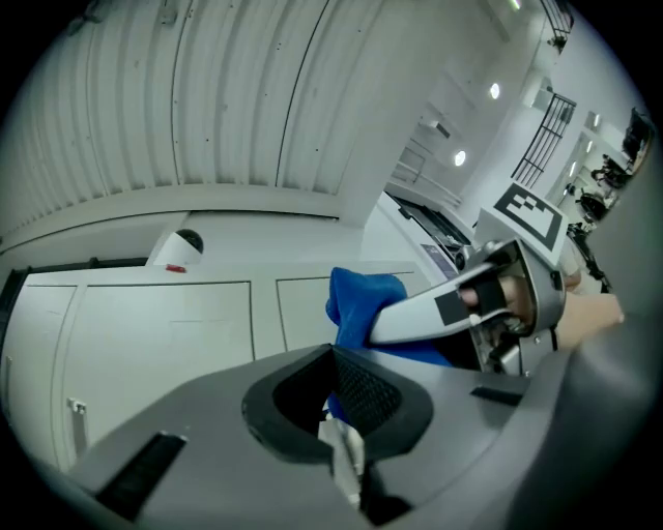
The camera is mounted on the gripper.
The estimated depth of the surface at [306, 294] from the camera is 0.189m.
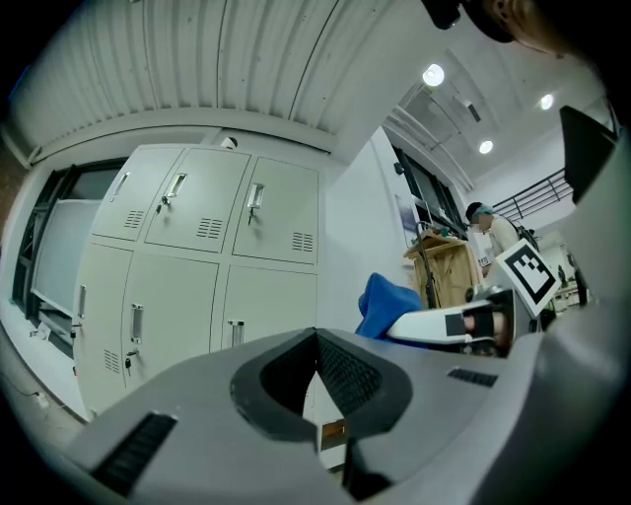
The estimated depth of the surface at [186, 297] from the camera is 0.315m.
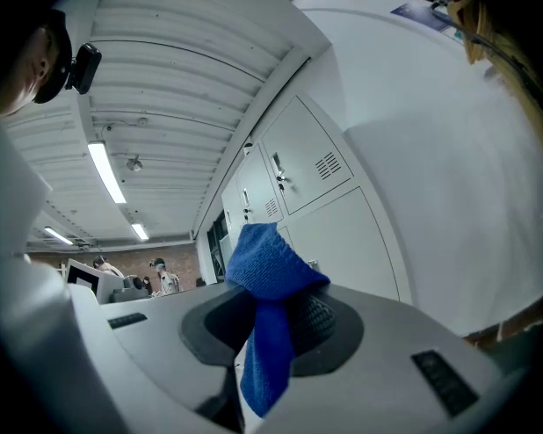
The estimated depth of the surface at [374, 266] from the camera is 0.279m.
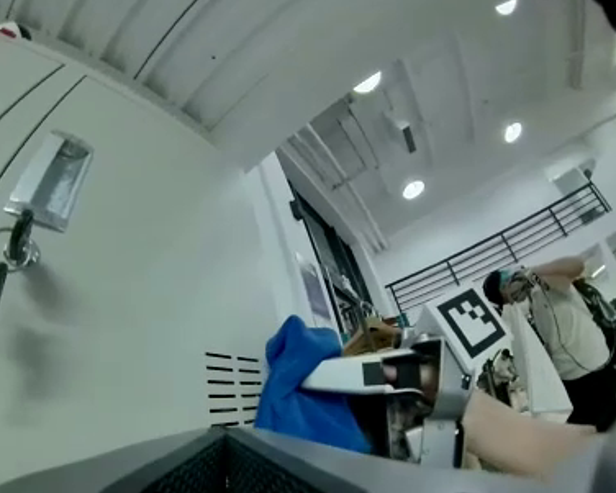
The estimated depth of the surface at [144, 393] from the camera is 0.106m.
